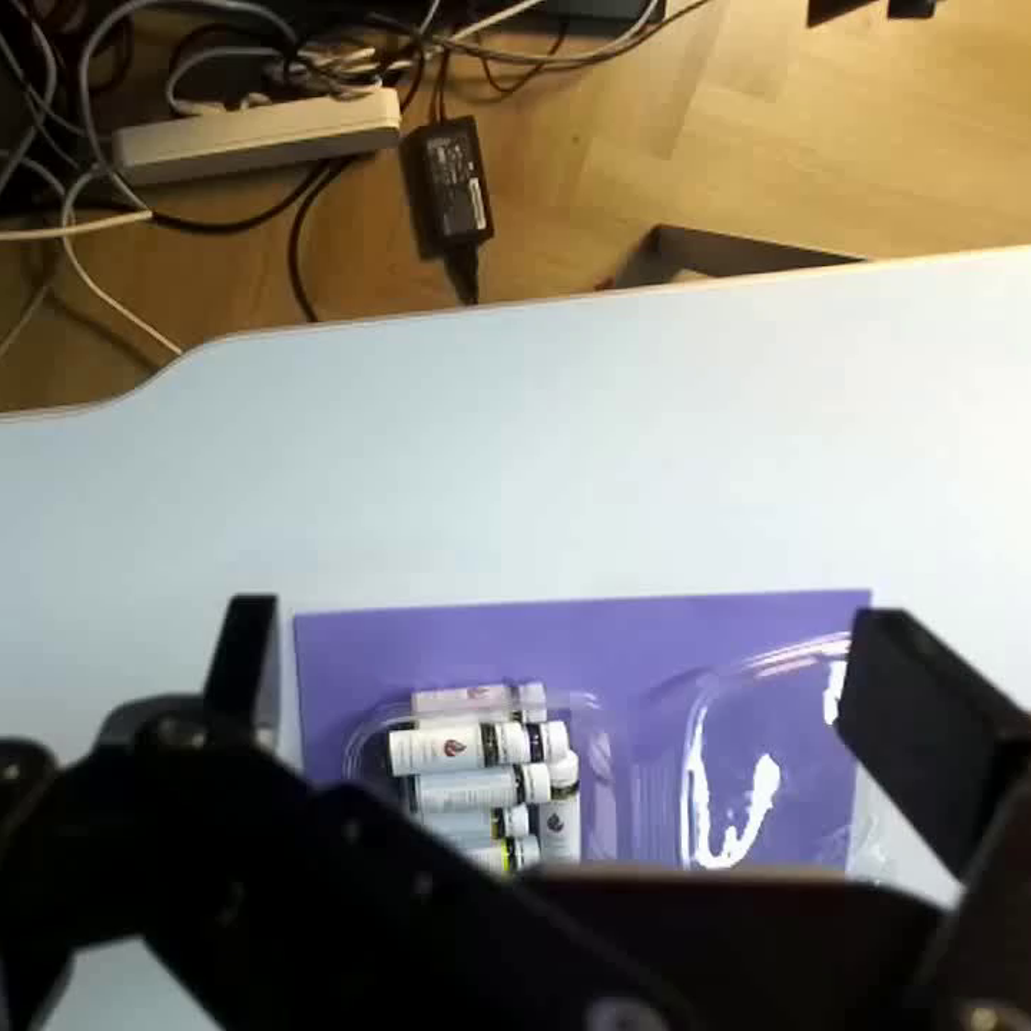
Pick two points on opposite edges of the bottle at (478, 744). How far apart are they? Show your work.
Actual size ≈ 10.3 cm
Opposite edges: (389, 753), (567, 736)
Size in the image = √((567 - 389)² + (753 - 736)²) = 179 px
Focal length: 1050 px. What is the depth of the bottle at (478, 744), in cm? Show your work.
Distance from the camera = focal length · actual size / size in the image = 1050 · 10.3 / 179 = 60.4 cm
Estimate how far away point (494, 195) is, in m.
1.24
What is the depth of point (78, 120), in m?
1.18
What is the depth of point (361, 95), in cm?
114.5
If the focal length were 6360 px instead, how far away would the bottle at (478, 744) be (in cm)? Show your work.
Distance from the camera = focal length · actual size / size in the image = 6360 · 10.3 / 179 = 366.0 cm
